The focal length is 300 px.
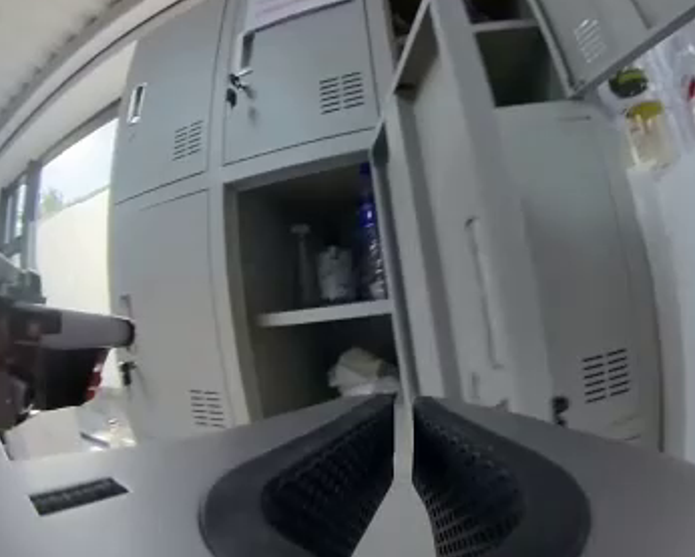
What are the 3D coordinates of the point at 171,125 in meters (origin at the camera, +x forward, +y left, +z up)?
(0.514, 0.345, 0.277)

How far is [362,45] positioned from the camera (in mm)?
397

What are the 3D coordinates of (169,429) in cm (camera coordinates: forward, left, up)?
(51.3, 32.9, -27.4)

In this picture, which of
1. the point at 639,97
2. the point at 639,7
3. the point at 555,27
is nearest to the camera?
the point at 639,7

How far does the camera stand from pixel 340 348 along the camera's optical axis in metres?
0.739

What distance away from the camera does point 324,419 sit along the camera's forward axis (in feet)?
0.330

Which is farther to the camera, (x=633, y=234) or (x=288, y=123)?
(x=288, y=123)

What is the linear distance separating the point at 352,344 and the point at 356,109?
0.520 meters

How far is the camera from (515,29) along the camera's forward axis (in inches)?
14.70

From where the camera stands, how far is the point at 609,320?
289mm

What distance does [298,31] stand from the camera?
0.435 metres

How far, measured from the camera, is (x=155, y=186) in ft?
1.707

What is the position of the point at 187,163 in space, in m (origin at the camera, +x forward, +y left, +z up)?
(0.495, 0.285, 0.191)

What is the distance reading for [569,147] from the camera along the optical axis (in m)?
0.303

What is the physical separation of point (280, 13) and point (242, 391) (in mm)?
648

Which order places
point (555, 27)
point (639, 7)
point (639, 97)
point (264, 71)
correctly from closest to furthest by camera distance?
point (639, 7) → point (639, 97) → point (555, 27) → point (264, 71)

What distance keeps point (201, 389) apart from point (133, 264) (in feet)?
0.863

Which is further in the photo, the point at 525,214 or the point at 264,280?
the point at 264,280

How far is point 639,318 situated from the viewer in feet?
0.901

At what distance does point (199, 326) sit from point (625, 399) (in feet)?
2.035

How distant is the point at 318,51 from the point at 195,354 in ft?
1.728

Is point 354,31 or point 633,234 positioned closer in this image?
point 633,234

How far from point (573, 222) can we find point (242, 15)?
69.7 cm
